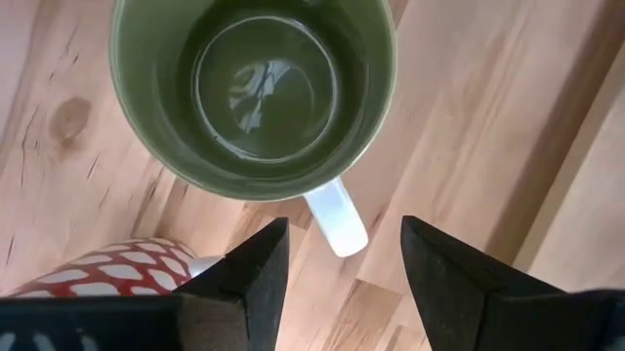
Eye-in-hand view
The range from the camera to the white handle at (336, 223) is 12.5 cm.
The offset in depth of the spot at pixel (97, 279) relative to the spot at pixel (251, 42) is -6.6 cm.
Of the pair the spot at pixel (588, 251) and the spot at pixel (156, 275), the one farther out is the spot at pixel (588, 251).
